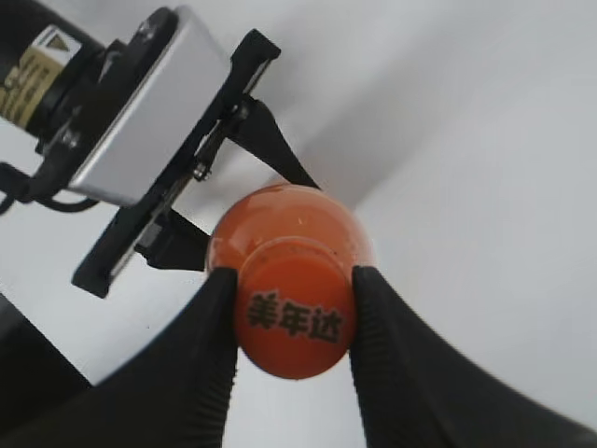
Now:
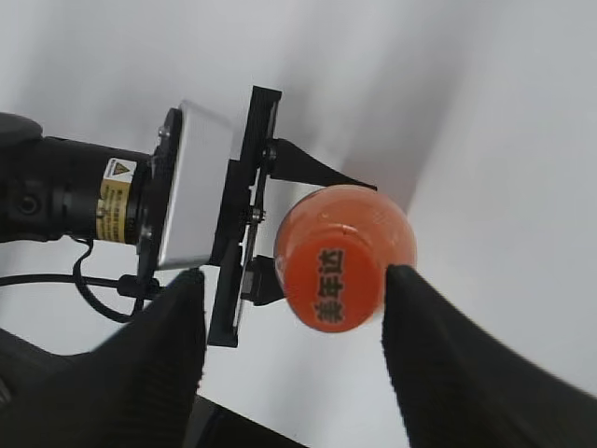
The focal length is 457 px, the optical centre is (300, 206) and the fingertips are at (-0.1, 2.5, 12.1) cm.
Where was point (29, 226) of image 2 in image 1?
out of view
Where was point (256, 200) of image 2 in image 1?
[201, 152]
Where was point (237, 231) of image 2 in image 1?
[168, 180]
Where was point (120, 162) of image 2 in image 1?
[61, 36]
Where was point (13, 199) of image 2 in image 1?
out of view
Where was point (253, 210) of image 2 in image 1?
[198, 164]
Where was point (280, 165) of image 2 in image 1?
[244, 128]
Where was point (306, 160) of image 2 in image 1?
[276, 136]
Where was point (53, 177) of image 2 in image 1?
out of view
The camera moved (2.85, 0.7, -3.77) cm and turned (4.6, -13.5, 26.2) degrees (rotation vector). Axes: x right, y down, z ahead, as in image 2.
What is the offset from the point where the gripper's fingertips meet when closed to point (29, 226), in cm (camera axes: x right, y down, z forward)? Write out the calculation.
In image 1: out of view, so can't triangulate
Depth ≈ 25.0 cm
Right of the camera ≈ -14.7 cm
Down from the camera ≈ 1.0 cm
Offset = (right, down, depth) - fingertips = (-14.7, 1.0, 25.0) - (-0.1, 2.5, 12.1) = (-14.6, -1.5, 12.9) cm
Between the fingers? no
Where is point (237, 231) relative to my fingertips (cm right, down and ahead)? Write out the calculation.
In image 1: (168, 180)
Lens distortion: small
With the camera's turn undone = (168, 180) rotated by (-4.6, 13.5, -26.2) degrees = (286, 251)
Disparity in x = 286 - 237 = 49 px
Pixels from centre = 286 - 300 = -14 px
Depth = (focal length * move right - pixels from centre * move ahead) / disparity = (457 * 2.85 - (-14) * (-3.77)) / 49 = (1302.45 - 52.78) / 49 = 1249.67 / 49 = 25.5 cm
Right of the camera = (x - centre x) * depth / focal length = (237 - 300) * 25.5 / 457 = -3.5 cm
Down from the camera = (y - centre y) * depth / focal length = (231 - 206) * 25.5 / 457 = 1.4 cm
Offset = (right, down, depth) - fingertips = (-3.5, 1.4, 25.5) - (-0.1, 2.5, 12.1) = (-3.4, -1.1, 13.4) cm
Between the fingers? no
